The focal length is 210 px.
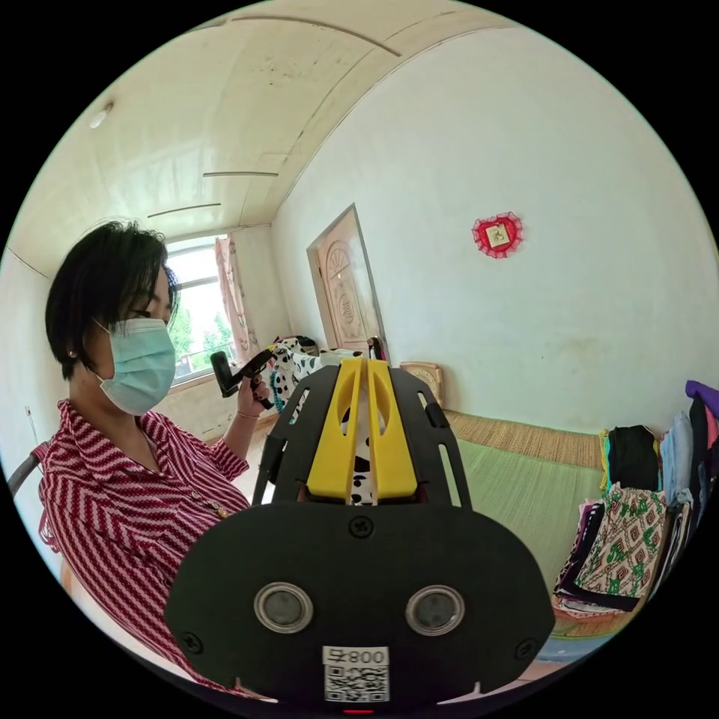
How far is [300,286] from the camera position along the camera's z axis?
2.65m

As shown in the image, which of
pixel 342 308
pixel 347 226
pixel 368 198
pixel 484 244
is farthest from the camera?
pixel 342 308

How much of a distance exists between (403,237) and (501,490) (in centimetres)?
158.9

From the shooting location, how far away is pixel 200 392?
2463 mm

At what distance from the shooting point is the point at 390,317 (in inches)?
64.37

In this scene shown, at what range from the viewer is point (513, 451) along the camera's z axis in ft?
2.85

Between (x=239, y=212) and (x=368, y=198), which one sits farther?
(x=239, y=212)

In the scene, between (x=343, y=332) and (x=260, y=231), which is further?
(x=260, y=231)

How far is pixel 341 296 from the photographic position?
213.9 cm

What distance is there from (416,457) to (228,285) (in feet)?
11.25

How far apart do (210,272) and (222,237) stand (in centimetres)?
57.9

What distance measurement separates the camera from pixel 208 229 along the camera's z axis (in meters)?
2.33

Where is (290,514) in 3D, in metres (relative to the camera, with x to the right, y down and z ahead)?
(-0.019, 0.039, 0.046)

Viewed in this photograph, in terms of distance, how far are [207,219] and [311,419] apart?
361.4cm

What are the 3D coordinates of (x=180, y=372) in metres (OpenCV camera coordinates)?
(-2.656, 0.101, 2.417)

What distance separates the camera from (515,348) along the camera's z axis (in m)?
0.98

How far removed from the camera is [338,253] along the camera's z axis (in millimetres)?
1949

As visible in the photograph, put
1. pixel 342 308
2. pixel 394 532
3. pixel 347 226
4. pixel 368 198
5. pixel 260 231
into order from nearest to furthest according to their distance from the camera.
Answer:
pixel 394 532 → pixel 368 198 → pixel 347 226 → pixel 342 308 → pixel 260 231

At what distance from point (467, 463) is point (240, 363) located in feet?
9.82

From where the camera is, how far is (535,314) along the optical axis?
33.13 inches

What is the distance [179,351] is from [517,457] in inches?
151.10

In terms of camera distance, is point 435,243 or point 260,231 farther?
point 260,231

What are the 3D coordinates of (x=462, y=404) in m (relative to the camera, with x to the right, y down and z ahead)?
(0.698, 0.265, 1.351)
